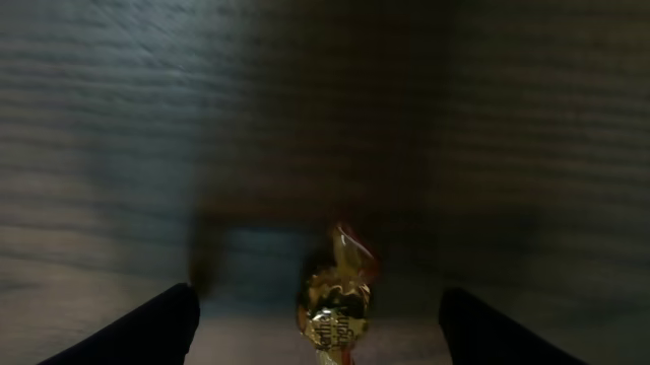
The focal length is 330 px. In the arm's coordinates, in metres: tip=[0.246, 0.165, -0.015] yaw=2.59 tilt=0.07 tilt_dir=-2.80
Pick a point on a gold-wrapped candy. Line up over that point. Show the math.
Gold-wrapped candy: at (335, 310)
Where the gripper would land: (324, 287)
Offset right in the image ≈ 0.003 m
Offset up in the image ≈ 0.003 m
Image right, in the arm's axes = (cos(yaw), sin(yaw)) = (cos(2.59), sin(2.59)) = (-0.852, 0.524)
Image up, in the arm's axes = (-sin(yaw), cos(yaw)) = (-0.524, -0.852)
Move = offset right * image right + offset up * image up = 0.003 * (-0.852, 0.524) + 0.003 * (-0.524, -0.852) = (-0.004, -0.001) m
Target = tip + move = (0.246, 0.165) + (-0.004, -0.001) = (0.242, 0.164) m
Distance to move = sqrt((-0.004)^2 + (-0.001)^2) = 0.004 m
Already lined up (within 0.02 m)? 0.004 < 0.02, so yes
